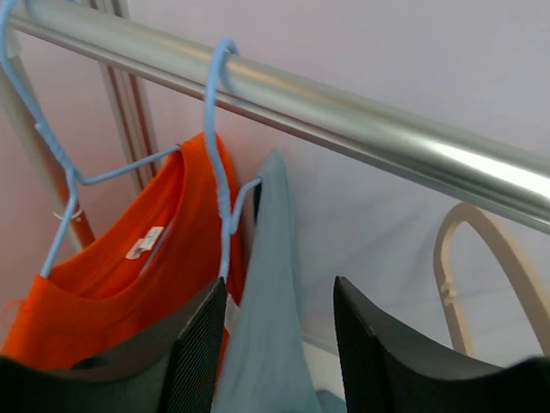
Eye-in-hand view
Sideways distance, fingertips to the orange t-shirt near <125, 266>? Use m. Roughly 0.122 m to the left for the orange t-shirt near <125, 266>.
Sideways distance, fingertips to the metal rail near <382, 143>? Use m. Roughly 0.033 m to the right for the metal rail near <382, 143>.
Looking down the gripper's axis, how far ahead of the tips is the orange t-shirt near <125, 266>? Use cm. 10.4 cm forward.
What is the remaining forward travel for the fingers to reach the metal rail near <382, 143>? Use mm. The metal rail near <382, 143>: 20 mm.
